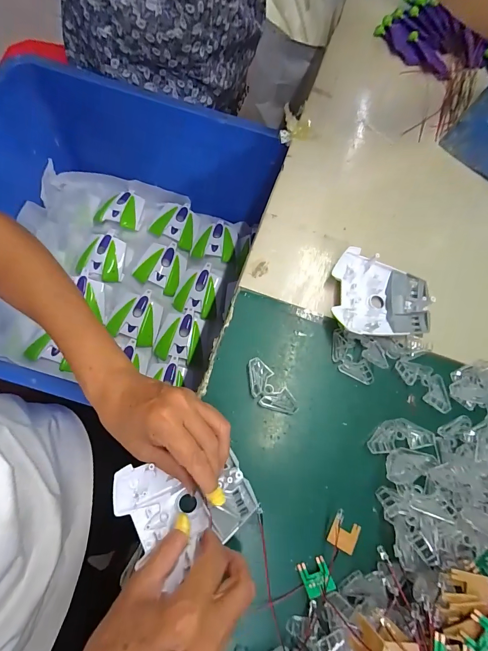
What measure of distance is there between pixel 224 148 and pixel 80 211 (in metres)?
0.323

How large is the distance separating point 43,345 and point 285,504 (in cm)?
48.0

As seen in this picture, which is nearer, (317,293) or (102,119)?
(317,293)

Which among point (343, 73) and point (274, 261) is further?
point (343, 73)

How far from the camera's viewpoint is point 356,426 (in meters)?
0.336

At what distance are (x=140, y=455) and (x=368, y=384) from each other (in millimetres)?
240

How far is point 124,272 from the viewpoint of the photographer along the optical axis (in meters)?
0.655

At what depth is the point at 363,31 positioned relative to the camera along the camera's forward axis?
56.1 cm

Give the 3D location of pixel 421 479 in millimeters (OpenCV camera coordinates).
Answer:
(166, 145, 306)

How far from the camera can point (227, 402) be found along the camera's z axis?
13.00 inches

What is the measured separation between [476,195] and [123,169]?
0.617 m

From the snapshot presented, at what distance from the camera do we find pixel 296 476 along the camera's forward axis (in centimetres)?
31.1

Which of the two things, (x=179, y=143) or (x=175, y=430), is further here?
(x=179, y=143)

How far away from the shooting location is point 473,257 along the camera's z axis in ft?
1.588

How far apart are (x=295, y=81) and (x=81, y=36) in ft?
1.701

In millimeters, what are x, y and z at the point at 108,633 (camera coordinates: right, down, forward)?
(-84, 189, 189)

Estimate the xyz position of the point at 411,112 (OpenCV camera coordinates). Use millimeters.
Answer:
(240, -304, 499)

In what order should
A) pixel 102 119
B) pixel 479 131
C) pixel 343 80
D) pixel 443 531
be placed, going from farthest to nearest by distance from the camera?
pixel 102 119 > pixel 343 80 > pixel 479 131 > pixel 443 531

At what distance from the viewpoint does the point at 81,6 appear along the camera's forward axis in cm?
49.8

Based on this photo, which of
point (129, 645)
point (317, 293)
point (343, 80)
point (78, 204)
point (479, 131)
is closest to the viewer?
point (129, 645)

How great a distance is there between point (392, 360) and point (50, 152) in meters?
0.704

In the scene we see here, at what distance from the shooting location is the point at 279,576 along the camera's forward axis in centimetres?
27.9

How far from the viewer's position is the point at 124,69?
21.42 inches
